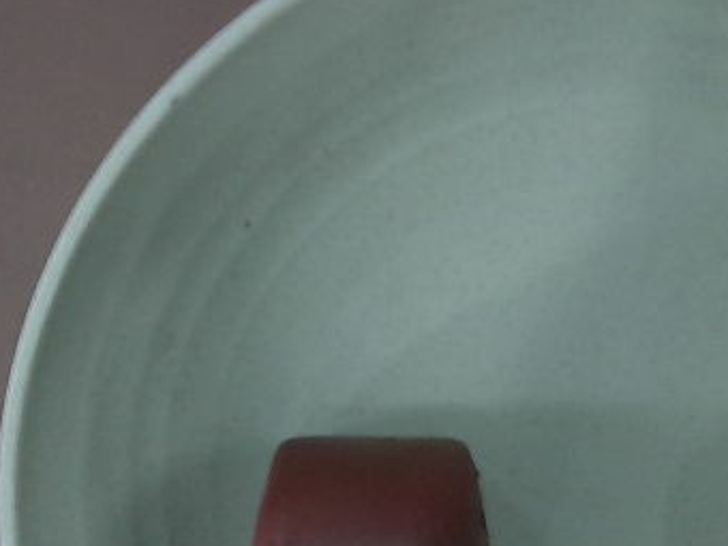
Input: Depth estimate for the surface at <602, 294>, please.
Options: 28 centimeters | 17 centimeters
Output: 17 centimeters
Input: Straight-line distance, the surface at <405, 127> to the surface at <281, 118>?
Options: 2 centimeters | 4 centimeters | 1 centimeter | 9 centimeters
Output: 2 centimeters
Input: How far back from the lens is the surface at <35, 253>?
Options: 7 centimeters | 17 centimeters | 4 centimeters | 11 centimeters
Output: 17 centimeters
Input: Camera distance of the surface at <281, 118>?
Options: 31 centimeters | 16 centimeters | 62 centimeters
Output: 16 centimeters
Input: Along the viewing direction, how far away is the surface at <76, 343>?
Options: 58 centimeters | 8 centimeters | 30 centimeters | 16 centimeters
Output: 16 centimeters
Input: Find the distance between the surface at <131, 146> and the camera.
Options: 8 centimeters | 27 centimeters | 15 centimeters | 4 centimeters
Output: 15 centimeters
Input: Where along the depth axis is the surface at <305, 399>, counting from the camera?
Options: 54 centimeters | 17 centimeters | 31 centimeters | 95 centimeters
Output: 17 centimeters
